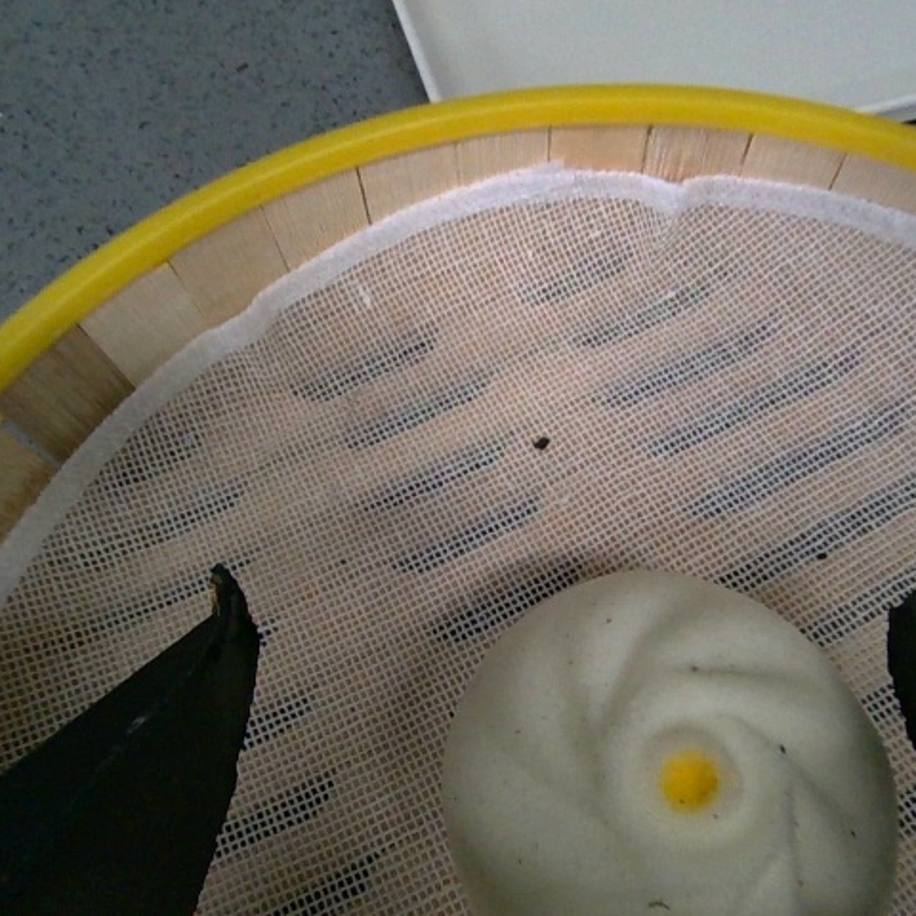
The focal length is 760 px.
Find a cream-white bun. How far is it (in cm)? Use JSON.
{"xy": [668, 771], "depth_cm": 7.9}
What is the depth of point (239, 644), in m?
0.09
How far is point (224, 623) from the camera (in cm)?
8.9
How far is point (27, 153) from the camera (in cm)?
22.4
